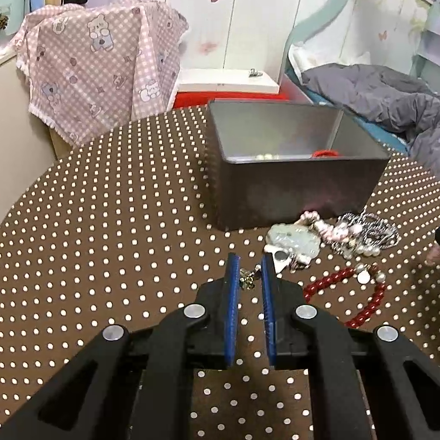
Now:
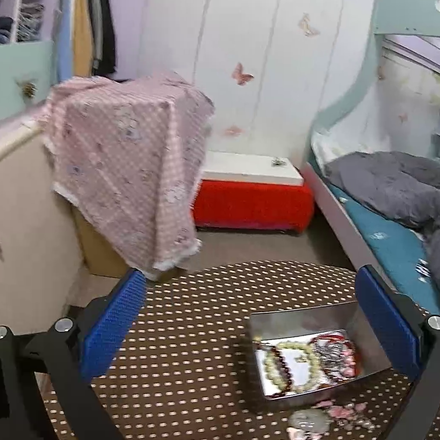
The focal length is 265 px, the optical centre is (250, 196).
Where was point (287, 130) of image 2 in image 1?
[263, 44]
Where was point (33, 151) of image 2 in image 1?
[8, 75]
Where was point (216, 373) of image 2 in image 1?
[176, 188]
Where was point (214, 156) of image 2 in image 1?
[189, 71]
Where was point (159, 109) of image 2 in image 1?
[130, 15]
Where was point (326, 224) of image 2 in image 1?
hidden
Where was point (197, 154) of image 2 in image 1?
[171, 66]
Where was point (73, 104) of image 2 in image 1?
[46, 25]
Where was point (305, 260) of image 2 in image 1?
hidden
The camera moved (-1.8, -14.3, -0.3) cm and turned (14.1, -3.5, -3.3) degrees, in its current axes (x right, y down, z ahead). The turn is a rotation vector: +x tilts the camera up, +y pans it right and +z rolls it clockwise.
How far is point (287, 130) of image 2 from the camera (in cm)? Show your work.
Match in image 1: (263, 44)
Lens distortion: too large to triangulate
Depth ≈ 164.0 cm
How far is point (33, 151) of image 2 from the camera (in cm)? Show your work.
Match in image 1: (8, 75)
Lens distortion: too large to triangulate
Depth ≈ 61.9 cm
